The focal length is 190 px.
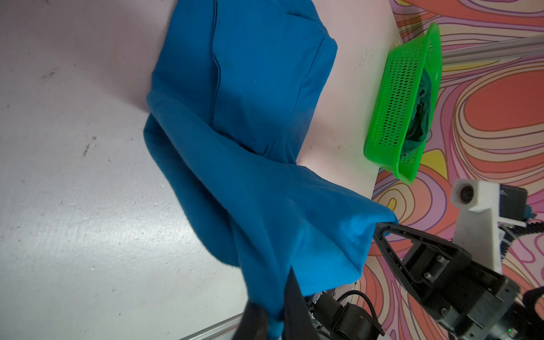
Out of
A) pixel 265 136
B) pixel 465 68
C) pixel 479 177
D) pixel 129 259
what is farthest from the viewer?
pixel 465 68

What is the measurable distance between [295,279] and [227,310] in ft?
0.948

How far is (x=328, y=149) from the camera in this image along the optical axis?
0.414m

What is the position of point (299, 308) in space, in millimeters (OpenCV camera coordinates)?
(9, 46, 66)

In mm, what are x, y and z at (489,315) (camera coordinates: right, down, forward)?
(180, 116, 158)

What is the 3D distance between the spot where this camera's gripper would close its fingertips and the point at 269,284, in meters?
0.027

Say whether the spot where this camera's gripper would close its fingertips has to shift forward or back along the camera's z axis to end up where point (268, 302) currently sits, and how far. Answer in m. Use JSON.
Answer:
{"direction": "back", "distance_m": 0.027}

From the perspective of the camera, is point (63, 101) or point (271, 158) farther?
point (271, 158)

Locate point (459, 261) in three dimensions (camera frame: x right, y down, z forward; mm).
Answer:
(180, 86, 184)

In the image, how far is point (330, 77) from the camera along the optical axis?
37.3 cm

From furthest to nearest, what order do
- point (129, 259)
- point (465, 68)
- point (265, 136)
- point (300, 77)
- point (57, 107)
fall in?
point (465, 68) → point (300, 77) → point (265, 136) → point (129, 259) → point (57, 107)

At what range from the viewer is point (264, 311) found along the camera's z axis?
67 millimetres

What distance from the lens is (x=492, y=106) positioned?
55.8cm

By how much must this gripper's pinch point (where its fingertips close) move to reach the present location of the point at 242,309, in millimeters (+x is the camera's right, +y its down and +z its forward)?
(-51, 177, 231)

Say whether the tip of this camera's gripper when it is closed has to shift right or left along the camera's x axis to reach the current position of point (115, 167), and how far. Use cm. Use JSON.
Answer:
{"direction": "left", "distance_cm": 14.4}

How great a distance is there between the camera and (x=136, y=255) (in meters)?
0.199

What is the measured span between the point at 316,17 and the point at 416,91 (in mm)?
316

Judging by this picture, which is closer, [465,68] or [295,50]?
[295,50]

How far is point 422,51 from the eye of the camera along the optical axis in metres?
0.455

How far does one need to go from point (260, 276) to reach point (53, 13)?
21.4 cm

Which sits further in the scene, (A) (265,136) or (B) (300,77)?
(B) (300,77)

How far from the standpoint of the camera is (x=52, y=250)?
0.156 meters

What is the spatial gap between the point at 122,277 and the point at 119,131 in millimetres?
138

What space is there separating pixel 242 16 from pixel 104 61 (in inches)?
5.88

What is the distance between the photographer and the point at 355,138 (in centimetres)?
49.5

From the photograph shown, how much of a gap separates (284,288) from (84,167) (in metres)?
0.189

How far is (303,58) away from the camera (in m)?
0.294
